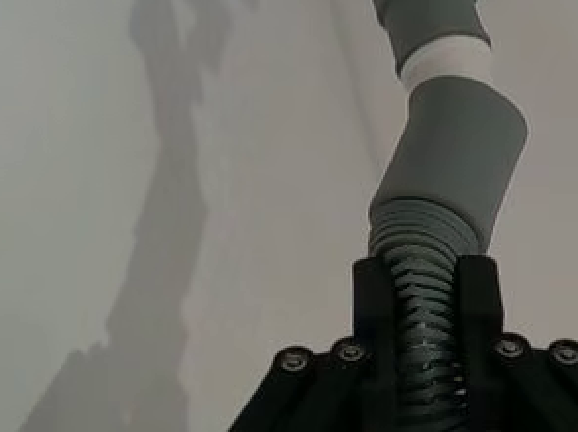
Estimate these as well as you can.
depth at the point at x=305, y=209 ... 0.364m
distance from camera to the point at x=85, y=14 ... 0.277m
the point at x=264, y=146 camera distance ... 0.352m
